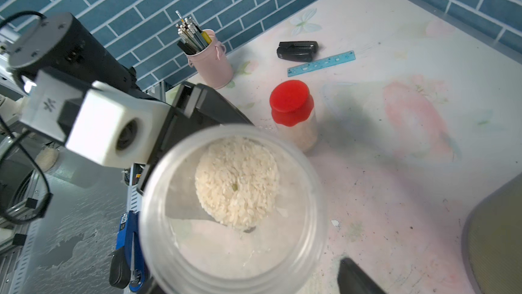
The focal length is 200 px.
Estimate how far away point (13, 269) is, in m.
0.561
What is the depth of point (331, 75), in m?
0.490
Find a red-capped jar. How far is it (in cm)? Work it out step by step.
Pixel: (290, 97)
Edges: (274, 120), (314, 113)
Span in the image = √((314 - 274)² + (120 - 113)²) = 41 px
Real span ≈ 6.8 cm
Distance = focal length · real span / span in the image = 200 · 6.8 / 41 = 33.2 cm
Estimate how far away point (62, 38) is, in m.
0.138
